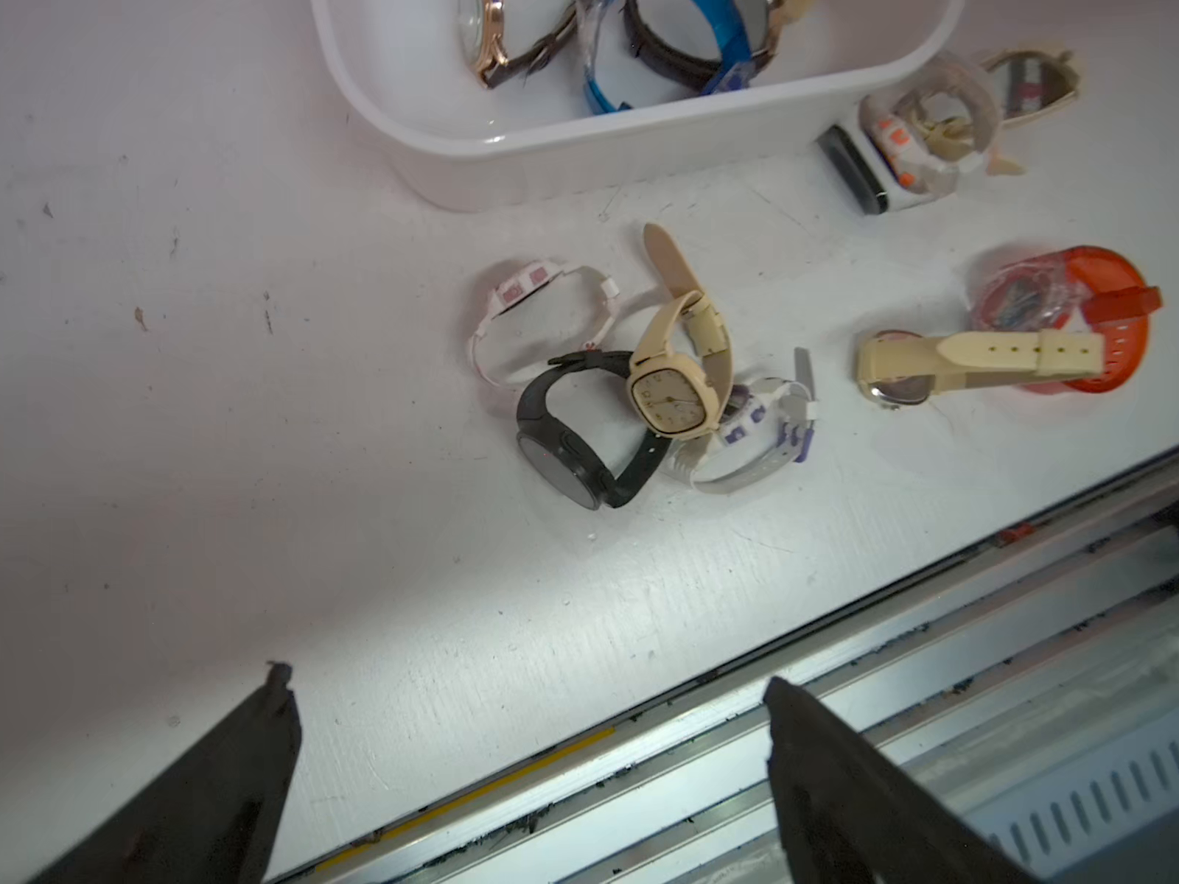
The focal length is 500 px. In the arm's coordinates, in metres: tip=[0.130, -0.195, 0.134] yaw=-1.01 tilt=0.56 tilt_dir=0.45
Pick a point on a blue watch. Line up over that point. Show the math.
Blue watch: pixel (731, 29)
Going straight down, the gripper lands at: (503, 581)
Gap right in the picture ≈ 0.100 m
Gap up in the picture ≈ 0.230 m
Picture right, in the arm's axes = (cos(yaw), sin(yaw)) = (cos(-1.01), sin(-1.01)) = (0.532, -0.847)
Picture up, in the arm's axes = (-sin(yaw), cos(yaw)) = (0.847, 0.532)
Move = gap right × picture right + gap up × picture up = 0.100 × (0.532, -0.847) + 0.230 × (0.847, 0.532) = (0.248, 0.038) m
Goal = tip + move = (0.130, -0.195) + (0.248, 0.038) = (0.378, -0.157) m
Length of the move = √(0.248² + 0.038²) = 0.251 m
Lined up already (within 0.02 m)? 0.251 ≥ 0.02, so no
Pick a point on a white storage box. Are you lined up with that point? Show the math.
White storage box: pixel (515, 142)
Going straight down, the gripper lands at: (503, 581)
Gap right in the picture ≈ 0.002 m
Gap up in the picture ≈ 0.151 m
Picture right, in the arm's axes = (cos(yaw), sin(yaw)) = (cos(-1.01), sin(-1.01)) = (0.532, -0.847)
Picture up, in the arm's axes = (-sin(yaw), cos(yaw)) = (0.847, 0.532)
Move = gap right × picture right + gap up × picture up = 0.002 × (0.532, -0.847) + 0.151 × (0.847, 0.532) = (0.129, 0.079) m
Goal = tip + move = (0.130, -0.195) + (0.129, 0.079) = (0.259, -0.116) m
Length of the move = √(0.129² + 0.079²) = 0.151 m
Lined up (within 0.02 m)? 0.151 ≥ 0.02, so no
